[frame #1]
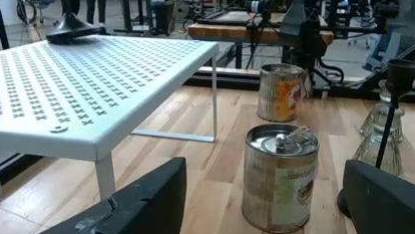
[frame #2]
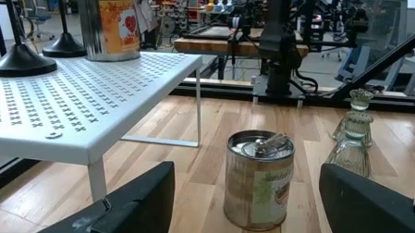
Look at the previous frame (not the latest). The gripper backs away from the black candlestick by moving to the left.
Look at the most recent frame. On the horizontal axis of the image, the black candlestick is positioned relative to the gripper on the left.
